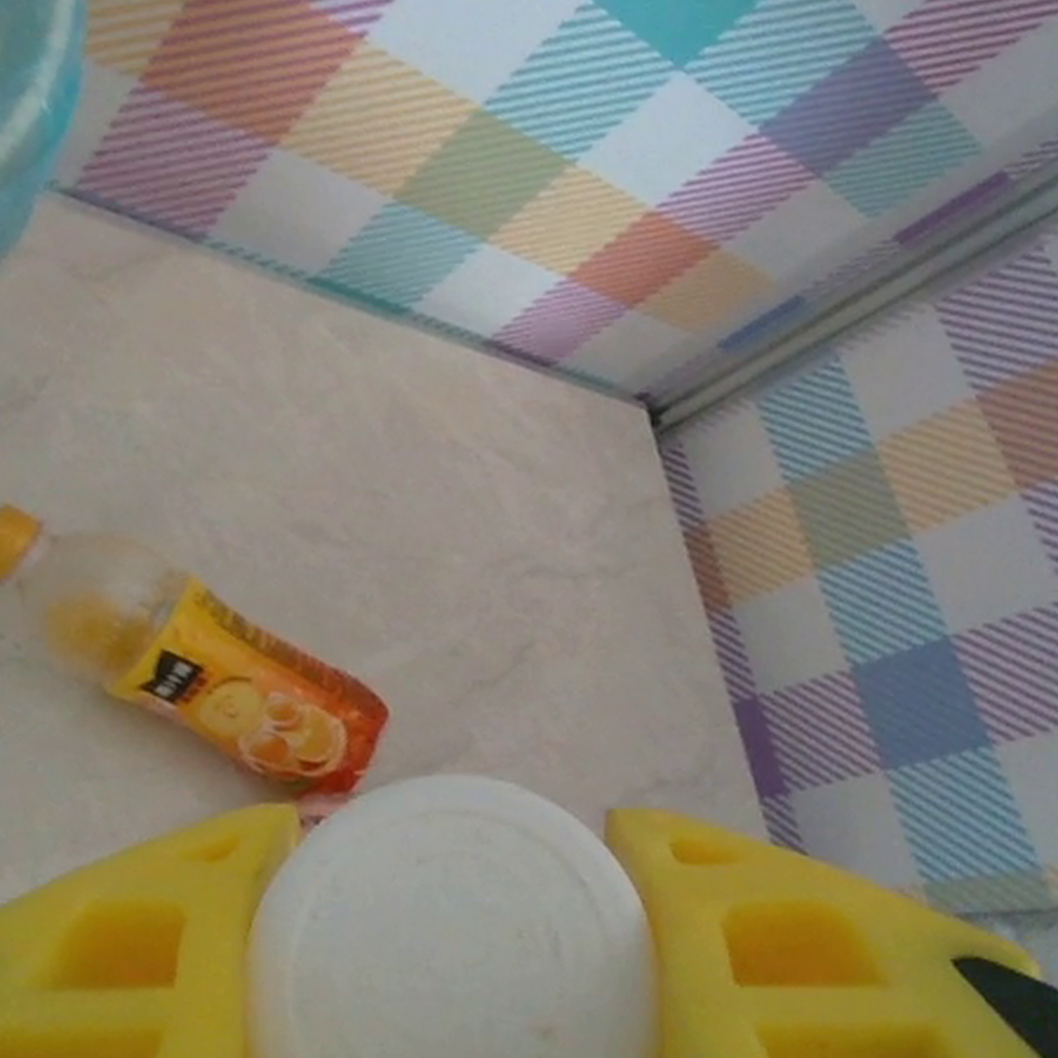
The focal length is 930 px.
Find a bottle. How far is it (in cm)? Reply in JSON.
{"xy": [135, 624], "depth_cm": 39.7}
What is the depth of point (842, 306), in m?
0.81
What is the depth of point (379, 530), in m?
0.59
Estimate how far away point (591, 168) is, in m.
0.62
